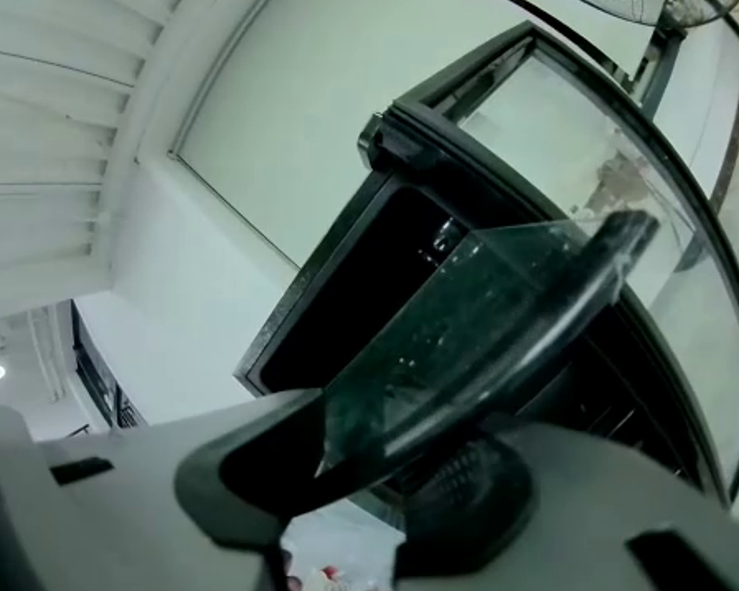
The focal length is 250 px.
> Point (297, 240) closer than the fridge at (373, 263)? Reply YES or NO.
NO
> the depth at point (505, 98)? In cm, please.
19.7 centimetres
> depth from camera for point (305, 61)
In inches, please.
35.0 inches
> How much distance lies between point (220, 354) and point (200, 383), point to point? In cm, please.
37.1 centimetres
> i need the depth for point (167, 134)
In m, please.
1.101 metres
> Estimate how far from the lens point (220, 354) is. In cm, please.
123.0 centimetres
